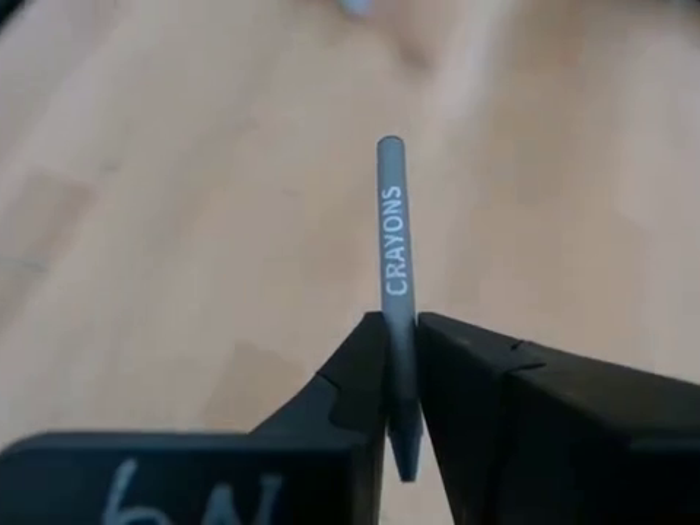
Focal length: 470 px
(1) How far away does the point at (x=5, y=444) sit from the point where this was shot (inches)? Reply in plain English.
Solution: Its depth is about 8 in.
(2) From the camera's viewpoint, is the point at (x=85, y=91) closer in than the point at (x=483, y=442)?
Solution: No.
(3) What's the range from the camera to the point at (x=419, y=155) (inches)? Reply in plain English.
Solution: 12 in, roughly.
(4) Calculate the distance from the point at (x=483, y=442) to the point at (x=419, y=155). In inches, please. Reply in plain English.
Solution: Looks like 10 in.
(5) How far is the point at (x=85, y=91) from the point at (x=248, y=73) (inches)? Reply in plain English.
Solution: 4 in
